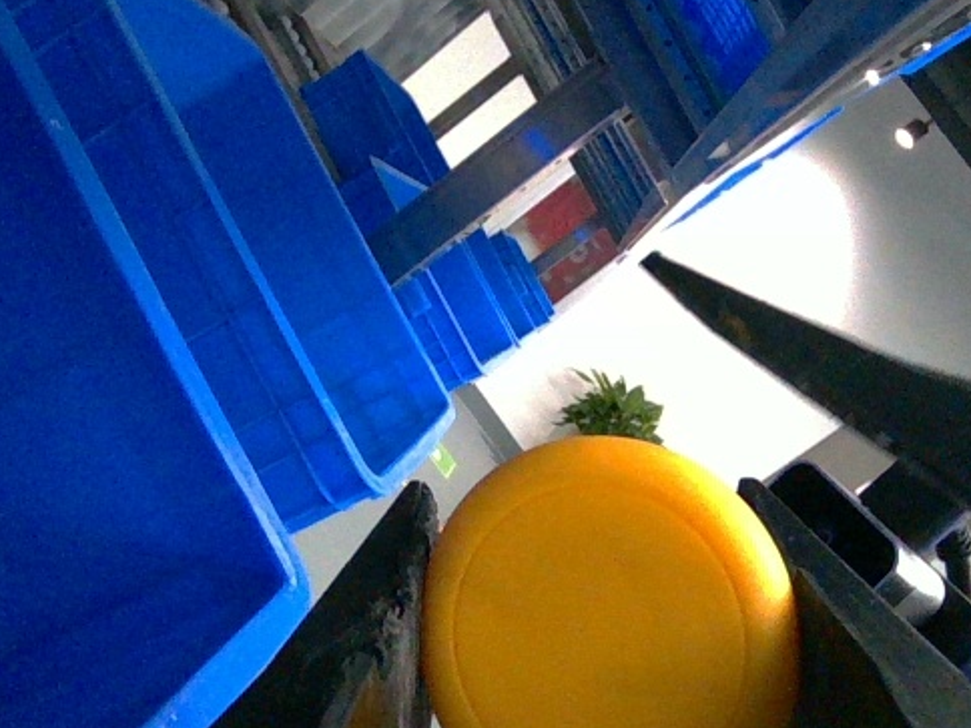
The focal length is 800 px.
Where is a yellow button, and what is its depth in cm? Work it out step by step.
Pixel: (612, 630)
Opposite edges: (424, 621), (795, 621)
Apparent span = 795 - 424 = 371 px
Real span ≈ 3.7 cm
Distance = focal length * real span / apparent span = 800 * 3.7 / 371 = 8.0 cm
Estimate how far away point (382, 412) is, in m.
0.772
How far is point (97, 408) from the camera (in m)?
0.324
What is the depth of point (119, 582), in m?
0.333
